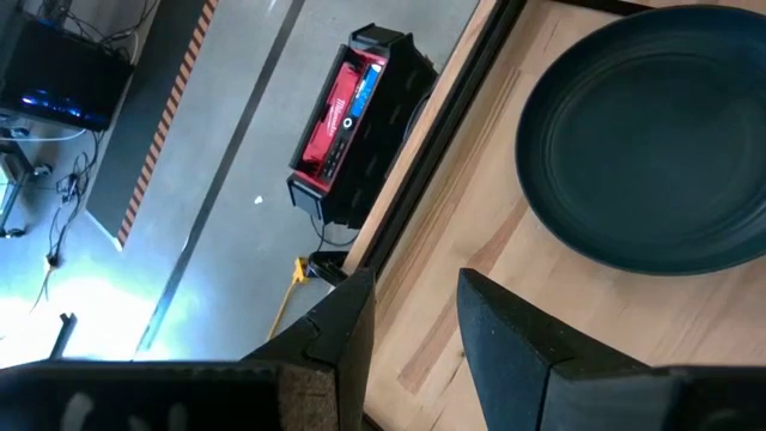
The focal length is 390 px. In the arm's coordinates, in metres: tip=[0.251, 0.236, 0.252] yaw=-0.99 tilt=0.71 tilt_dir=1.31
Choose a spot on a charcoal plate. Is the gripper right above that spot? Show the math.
Charcoal plate: at (652, 144)
Where the gripper would land: (550, 282)
Error right in the picture: about 0.084 m
Error up in the picture: about 0.106 m
Picture right, in the arm's axes = (cos(yaw), sin(yaw)) = (cos(-0.99), sin(-0.99)) = (0.549, -0.836)
Picture up, in the arm's axes = (-sin(yaw), cos(yaw)) = (0.836, 0.549)
Move = error right * picture right + error up * picture up = 0.084 * (0.549, -0.836) + 0.106 * (0.836, 0.549) = (0.135, -0.012) m
Target = tip + move = (0.251, 0.236) + (0.135, -0.012) = (0.386, 0.224) m
Distance to move = sqrt(0.135^2 + (-0.012)^2) = 0.136 m
Lined up (within 0.02 m)? 0.136 >= 0.02, so no
